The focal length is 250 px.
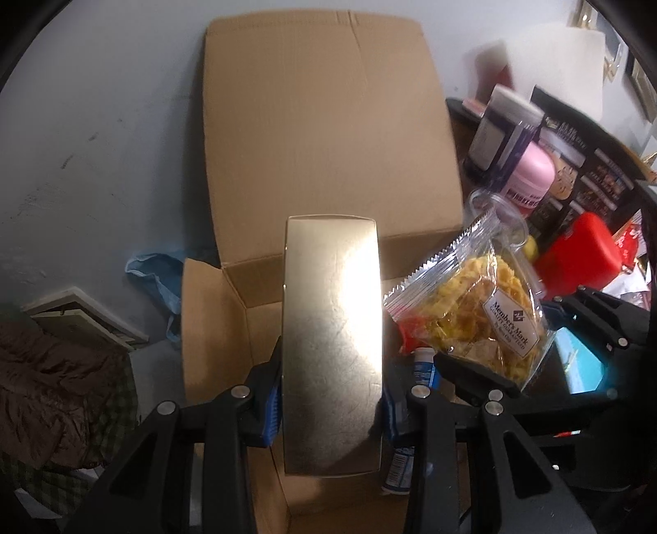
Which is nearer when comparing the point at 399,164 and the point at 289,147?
the point at 289,147

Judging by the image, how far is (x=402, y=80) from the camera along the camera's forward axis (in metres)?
0.175

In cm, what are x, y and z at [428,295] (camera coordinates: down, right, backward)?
(1.0, 5.3, -12.6)

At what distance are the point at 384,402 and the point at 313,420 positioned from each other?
26mm

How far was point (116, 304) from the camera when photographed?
475 mm

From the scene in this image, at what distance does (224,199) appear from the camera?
0.573 feet

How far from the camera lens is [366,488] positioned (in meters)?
0.177

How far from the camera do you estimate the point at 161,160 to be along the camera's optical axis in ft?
0.811

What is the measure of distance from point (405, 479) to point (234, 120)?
0.333 m

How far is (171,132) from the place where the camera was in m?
0.221

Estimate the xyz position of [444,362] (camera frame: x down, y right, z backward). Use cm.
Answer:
(4.5, 6.1, -11.7)

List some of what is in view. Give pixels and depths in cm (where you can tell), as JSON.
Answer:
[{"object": "open cardboard carton", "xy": [320, 136], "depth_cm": 17.7}, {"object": "gold box", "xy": [331, 329], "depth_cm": 8.8}, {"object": "pale wall", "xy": [103, 123]}]

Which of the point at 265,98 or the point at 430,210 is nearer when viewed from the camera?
the point at 265,98

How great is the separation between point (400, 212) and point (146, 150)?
309 millimetres

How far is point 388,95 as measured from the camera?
17.7cm

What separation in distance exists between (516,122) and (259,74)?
0.769 ft

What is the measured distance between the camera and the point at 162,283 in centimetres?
34.0

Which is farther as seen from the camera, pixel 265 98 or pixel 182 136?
pixel 182 136
